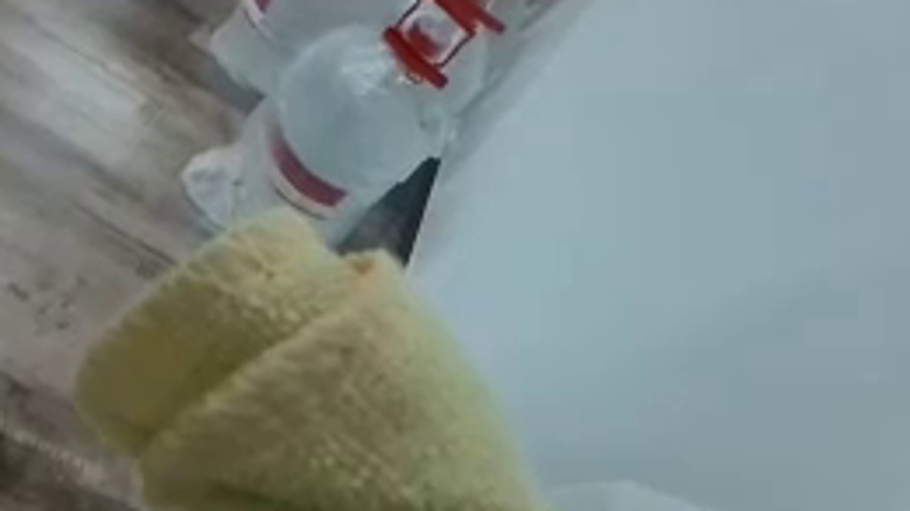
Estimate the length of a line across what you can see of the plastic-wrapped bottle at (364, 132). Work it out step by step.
Real size ≈ 24.1 cm
Endpoints: (294, 61), (404, 174)
Size in the image = √((404 - 294)² + (174 - 61)²) = 158 px
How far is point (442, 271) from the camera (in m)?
0.939
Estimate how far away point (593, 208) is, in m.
0.678
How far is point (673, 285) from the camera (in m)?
0.502
